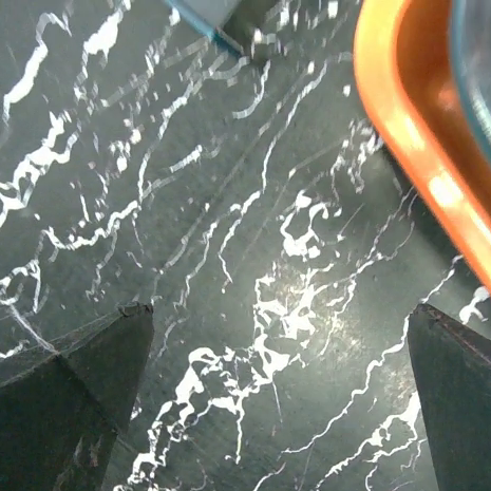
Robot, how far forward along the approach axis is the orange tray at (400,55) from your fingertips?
The orange tray at (400,55): 0.097 m.
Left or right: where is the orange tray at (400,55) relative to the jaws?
Should be right.
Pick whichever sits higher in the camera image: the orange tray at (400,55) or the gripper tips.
In the camera image, the orange tray at (400,55) appears higher than the gripper tips.
